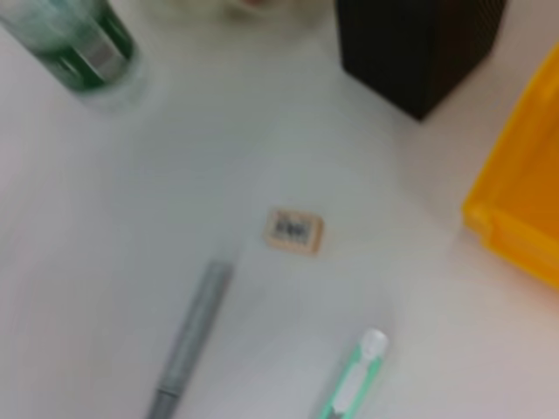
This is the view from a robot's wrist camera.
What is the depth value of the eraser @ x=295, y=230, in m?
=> roughly 0.319 metres
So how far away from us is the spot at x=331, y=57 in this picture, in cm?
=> roughly 37.6 centimetres
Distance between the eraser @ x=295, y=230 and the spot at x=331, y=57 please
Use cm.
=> roughly 13.6 centimetres
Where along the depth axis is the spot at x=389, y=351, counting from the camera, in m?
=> roughly 0.291 metres
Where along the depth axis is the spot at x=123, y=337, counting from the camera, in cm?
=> roughly 31.9 centimetres
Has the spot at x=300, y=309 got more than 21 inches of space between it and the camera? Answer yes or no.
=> no
